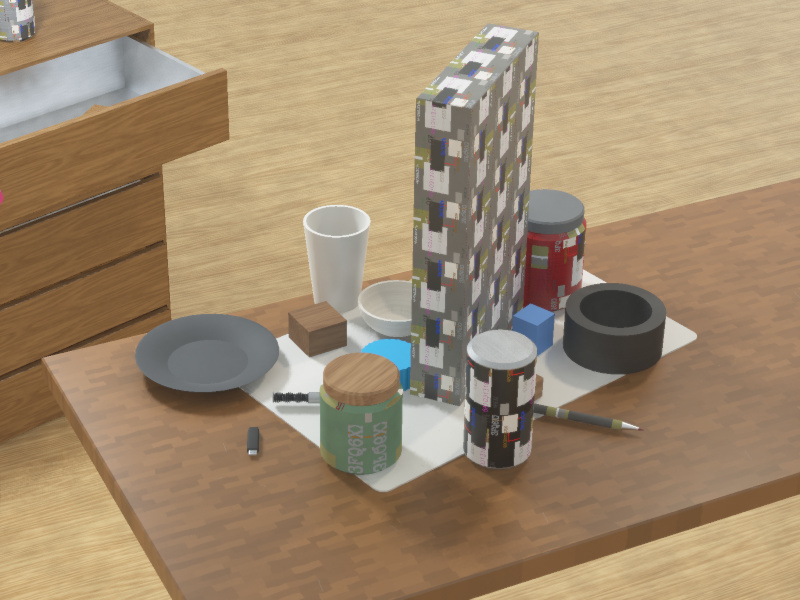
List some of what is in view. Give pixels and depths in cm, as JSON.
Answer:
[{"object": "plate", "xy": [207, 352], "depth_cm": 192.0}]

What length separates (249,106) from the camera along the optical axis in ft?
13.437

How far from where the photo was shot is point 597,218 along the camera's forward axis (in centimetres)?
367.6

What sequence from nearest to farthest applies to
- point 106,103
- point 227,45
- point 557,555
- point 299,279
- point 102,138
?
1. point 557,555
2. point 102,138
3. point 106,103
4. point 299,279
5. point 227,45

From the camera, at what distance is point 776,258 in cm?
211.7

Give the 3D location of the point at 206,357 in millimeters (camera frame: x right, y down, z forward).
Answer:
(-202, 60, 1912)

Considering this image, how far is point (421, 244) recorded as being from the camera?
1770 mm

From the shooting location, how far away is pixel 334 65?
4292mm

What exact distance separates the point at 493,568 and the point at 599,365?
338 millimetres

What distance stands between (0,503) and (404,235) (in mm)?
1073

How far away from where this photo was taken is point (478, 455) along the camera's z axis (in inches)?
69.03

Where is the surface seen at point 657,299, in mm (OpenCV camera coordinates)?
(272, -1, 1939)

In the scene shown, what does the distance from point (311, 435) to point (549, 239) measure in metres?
0.350

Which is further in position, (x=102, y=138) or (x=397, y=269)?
(x=397, y=269)

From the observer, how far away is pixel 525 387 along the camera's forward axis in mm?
1715

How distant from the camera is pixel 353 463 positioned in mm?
1735

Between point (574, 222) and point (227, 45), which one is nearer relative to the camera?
point (574, 222)

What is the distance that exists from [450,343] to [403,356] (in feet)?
0.259
